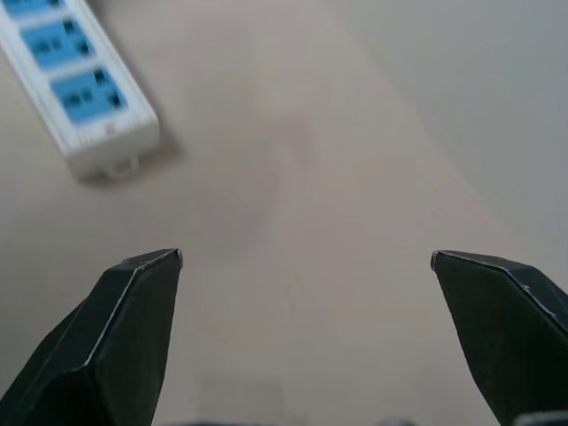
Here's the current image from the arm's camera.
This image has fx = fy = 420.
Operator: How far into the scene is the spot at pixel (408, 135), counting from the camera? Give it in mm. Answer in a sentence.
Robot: The distance from the camera to the spot at pixel (408, 135) is 348 millimeters.
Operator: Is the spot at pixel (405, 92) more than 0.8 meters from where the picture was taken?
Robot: no
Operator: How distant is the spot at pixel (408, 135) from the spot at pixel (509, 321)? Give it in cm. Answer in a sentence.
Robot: The vector from the spot at pixel (509, 321) to the spot at pixel (408, 135) has a length of 29.3 centimeters.
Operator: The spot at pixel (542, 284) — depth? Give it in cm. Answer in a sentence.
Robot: From the viewpoint of this photo, the spot at pixel (542, 284) is 7.2 centimeters away.
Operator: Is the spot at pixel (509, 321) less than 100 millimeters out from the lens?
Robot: yes
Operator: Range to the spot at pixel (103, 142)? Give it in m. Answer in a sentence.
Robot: The depth of the spot at pixel (103, 142) is 0.239 meters.
